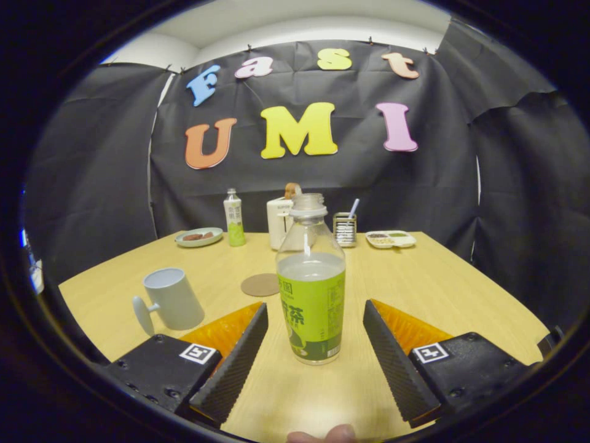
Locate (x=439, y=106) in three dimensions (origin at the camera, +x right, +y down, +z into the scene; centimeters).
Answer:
(66.6, -65.4, 58.7)

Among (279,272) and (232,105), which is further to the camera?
(232,105)

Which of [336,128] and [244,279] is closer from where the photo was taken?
[244,279]

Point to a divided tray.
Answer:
(391, 239)

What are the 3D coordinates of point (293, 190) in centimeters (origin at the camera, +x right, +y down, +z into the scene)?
(-0.7, -12.2, 67.2)

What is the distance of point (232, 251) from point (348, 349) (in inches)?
19.47

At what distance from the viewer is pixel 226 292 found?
0.348 metres

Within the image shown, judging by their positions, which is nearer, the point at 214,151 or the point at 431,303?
the point at 431,303

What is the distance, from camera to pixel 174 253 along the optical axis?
58.9 centimetres

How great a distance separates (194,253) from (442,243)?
1009 mm

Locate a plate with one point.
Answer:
[199, 237]

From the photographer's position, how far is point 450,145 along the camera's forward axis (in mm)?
622

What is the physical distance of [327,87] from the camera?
28.14 inches

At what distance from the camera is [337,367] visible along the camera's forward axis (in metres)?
0.156

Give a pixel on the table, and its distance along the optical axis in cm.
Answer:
[441, 289], 27.2 cm

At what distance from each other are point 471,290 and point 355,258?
31.2 cm

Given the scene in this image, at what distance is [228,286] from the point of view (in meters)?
0.374

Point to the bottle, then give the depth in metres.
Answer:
(311, 283), 0.139 metres

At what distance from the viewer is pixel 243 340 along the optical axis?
88mm

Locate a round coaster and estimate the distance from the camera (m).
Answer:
(260, 285), 0.376 m

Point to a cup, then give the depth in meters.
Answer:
(171, 301), 0.214 meters

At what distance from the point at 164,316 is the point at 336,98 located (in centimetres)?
101.7

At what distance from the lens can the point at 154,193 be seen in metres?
1.006
